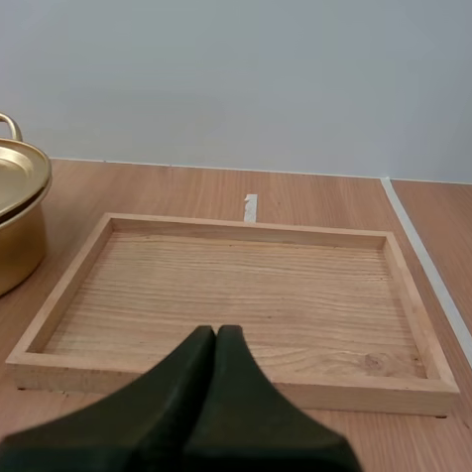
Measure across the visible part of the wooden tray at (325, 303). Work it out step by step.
Physical span ≈ 25.9 cm
Edges: (47, 299), (431, 325)
Span in the image = √((431 - 47)² + (325 - 299)²) = 385 px
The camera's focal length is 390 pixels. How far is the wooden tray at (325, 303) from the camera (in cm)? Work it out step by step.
Depth = focal length · physical span / span in the image = 390 · 25.9 / 385 = 26.2 cm
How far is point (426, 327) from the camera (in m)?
0.257
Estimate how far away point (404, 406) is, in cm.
22.6
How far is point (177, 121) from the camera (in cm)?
44.4
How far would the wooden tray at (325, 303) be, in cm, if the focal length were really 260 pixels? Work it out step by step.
Depth = focal length · physical span / span in the image = 260 · 25.9 / 385 = 17.5 cm
